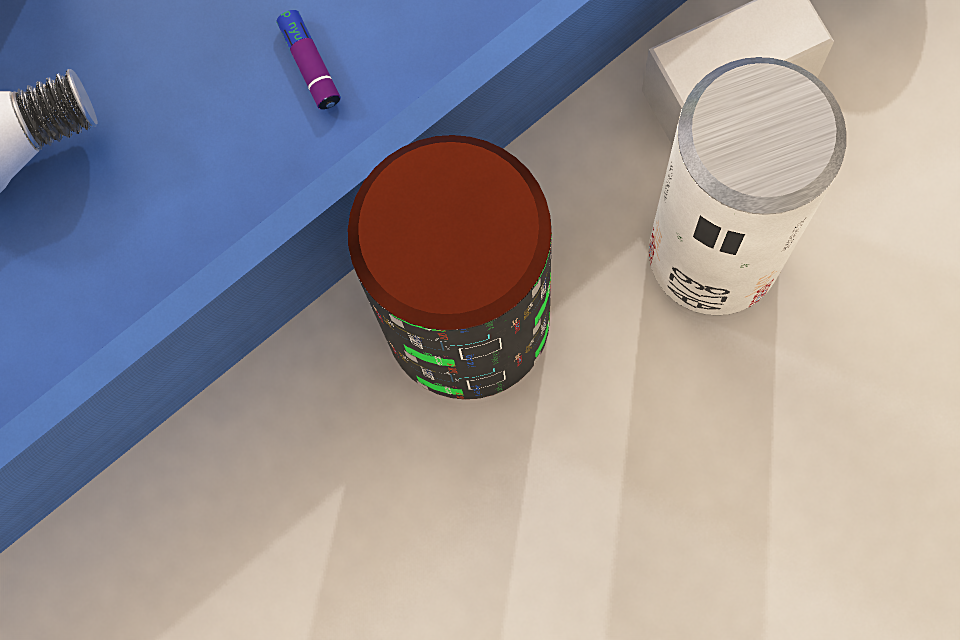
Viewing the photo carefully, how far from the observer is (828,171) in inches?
17.22

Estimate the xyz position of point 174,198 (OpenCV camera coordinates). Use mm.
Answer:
(-127, -50, 583)

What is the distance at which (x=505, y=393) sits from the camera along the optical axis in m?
0.559

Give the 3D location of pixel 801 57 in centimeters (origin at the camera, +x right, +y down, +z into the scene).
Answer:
(12.5, -10.2, 54.7)

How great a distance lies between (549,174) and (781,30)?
0.109 metres

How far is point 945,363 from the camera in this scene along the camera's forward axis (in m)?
0.555

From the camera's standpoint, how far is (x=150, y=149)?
0.589 metres

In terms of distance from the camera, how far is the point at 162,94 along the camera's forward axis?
1.952ft

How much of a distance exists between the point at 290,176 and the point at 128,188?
0.068 m

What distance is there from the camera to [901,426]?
0.549 m

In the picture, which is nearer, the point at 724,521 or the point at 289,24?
the point at 724,521

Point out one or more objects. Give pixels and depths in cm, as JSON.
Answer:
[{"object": "can", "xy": [743, 182], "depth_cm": 43.6}]

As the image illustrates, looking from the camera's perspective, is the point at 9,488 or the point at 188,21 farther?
the point at 188,21

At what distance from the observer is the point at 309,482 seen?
0.554 metres

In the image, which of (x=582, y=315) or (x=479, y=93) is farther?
(x=582, y=315)

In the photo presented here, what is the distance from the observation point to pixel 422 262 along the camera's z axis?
447 millimetres

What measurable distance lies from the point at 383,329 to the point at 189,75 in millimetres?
168

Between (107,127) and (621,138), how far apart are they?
0.710 feet
